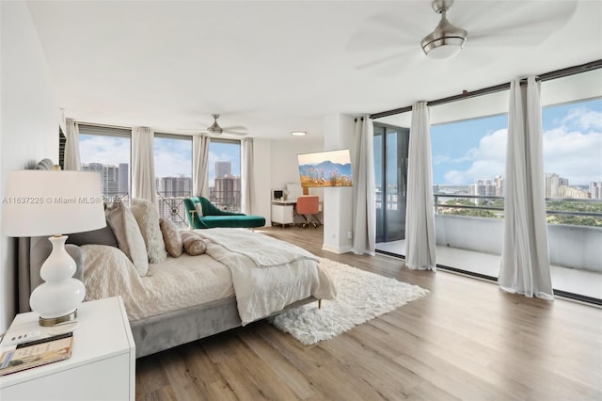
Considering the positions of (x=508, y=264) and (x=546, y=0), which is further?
(x=508, y=264)

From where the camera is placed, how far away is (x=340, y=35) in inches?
94.3

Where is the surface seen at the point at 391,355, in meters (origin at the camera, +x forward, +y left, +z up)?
(2.14, -0.65, -1.12)

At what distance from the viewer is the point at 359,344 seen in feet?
7.51

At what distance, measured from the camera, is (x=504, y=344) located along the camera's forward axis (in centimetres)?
226

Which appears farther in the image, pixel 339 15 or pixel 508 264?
pixel 508 264

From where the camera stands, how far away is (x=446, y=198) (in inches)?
187

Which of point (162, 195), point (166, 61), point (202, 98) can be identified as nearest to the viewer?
point (166, 61)

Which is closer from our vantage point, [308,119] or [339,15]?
[339,15]

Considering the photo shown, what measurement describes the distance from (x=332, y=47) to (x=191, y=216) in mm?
4583

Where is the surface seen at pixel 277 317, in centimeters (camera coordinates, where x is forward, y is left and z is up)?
(271, 22, -107)

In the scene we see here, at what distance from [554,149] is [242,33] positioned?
3.65 meters

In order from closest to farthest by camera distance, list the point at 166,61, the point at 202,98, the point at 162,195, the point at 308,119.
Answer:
the point at 166,61, the point at 202,98, the point at 308,119, the point at 162,195

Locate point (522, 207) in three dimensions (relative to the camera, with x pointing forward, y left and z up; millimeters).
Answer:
(3270, -2441, -78)

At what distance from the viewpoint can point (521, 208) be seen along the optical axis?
10.7ft

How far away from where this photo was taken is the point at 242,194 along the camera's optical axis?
7902mm

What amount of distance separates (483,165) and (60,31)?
5.06 m

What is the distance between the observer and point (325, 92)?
12.8 feet

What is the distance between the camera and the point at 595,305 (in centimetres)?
296

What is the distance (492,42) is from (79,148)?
22.4 ft

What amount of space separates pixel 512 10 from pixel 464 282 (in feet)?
9.57

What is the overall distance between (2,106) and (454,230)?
530 centimetres

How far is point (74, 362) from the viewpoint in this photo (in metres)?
1.03
